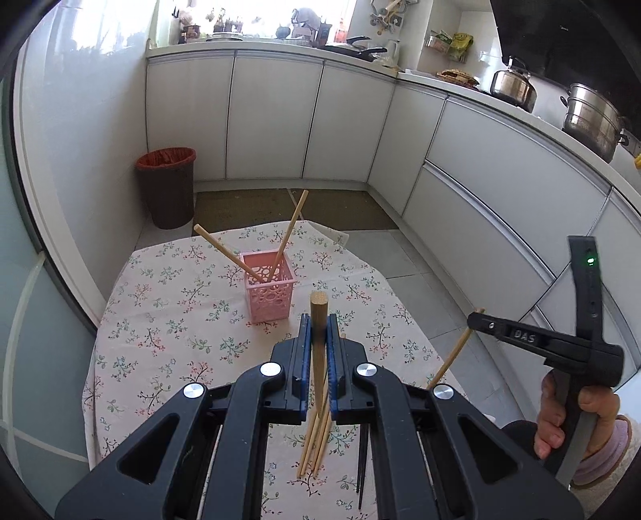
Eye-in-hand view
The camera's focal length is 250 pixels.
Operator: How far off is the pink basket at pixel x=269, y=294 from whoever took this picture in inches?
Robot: 14.5 in
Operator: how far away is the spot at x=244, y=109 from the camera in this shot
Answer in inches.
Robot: 36.4 in
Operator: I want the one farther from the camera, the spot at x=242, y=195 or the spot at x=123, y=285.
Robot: the spot at x=242, y=195
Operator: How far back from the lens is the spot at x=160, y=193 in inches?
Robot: 31.5 in
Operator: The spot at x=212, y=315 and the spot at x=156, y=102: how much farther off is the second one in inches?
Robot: 13.1 in
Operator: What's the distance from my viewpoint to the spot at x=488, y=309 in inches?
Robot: 28.6 in
